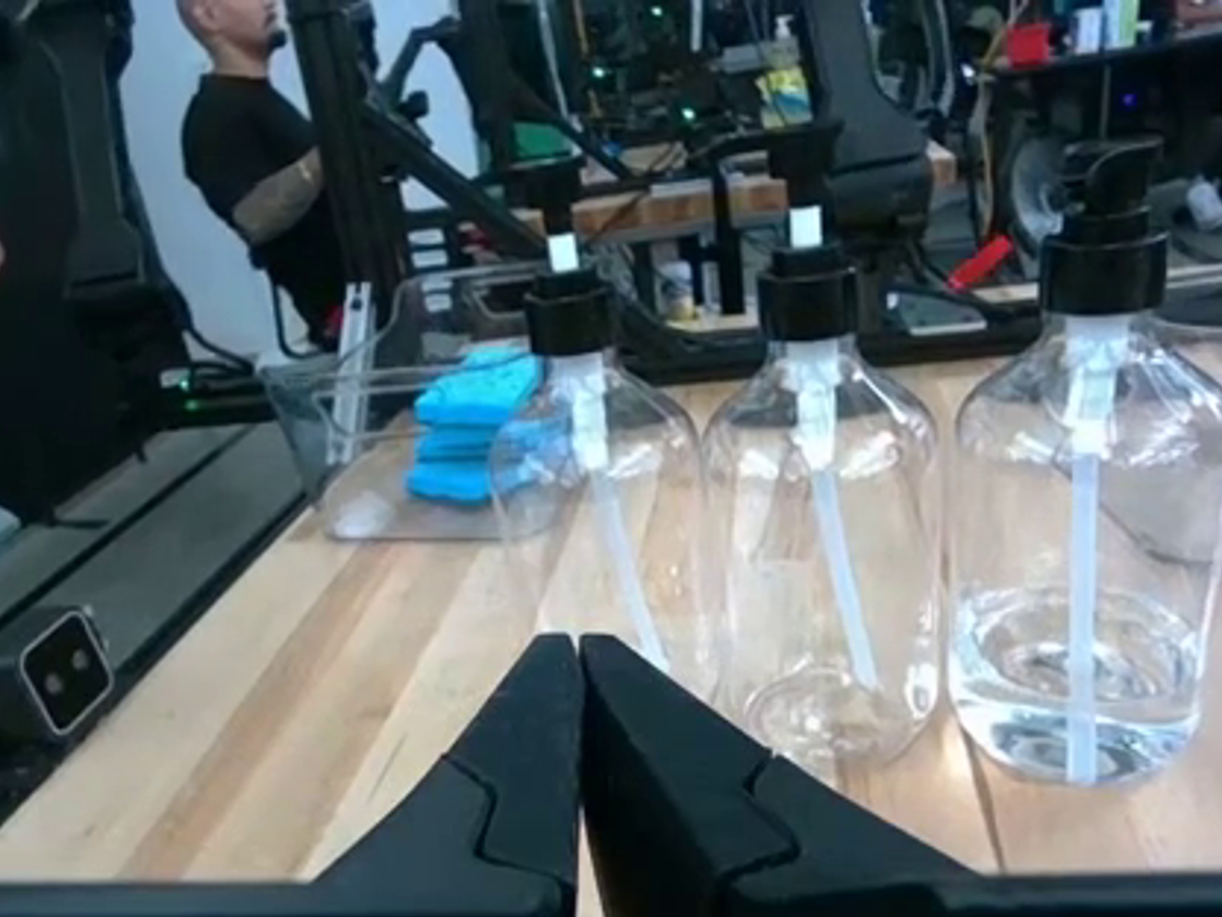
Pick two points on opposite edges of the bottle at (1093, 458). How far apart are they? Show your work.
True size ≈ 18.8 cm
Edges: (1045, 776), (1143, 140)
Size in the image = √((1143 - 1045)² + (776 - 140)²) = 644 px
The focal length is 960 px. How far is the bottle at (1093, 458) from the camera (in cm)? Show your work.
Depth = focal length × true size / size in the image = 960 × 18.8 / 644 = 28.0 cm
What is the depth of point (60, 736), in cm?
41.2
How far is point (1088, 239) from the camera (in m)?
0.253
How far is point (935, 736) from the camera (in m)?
0.328
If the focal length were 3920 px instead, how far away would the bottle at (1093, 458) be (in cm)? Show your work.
Depth = focal length × true size / size in the image = 3920 × 18.8 / 644 = 114.4 cm
